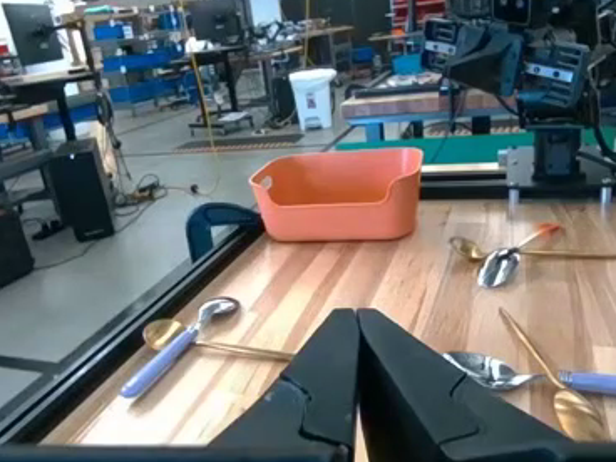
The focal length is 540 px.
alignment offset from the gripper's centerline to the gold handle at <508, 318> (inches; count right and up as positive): [6.1, -6.2]
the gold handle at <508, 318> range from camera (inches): 17.6
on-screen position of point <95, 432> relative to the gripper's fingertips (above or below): below
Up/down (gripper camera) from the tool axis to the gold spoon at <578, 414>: down
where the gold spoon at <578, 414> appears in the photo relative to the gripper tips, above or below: below
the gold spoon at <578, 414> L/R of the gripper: right
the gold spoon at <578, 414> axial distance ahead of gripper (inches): 7.1
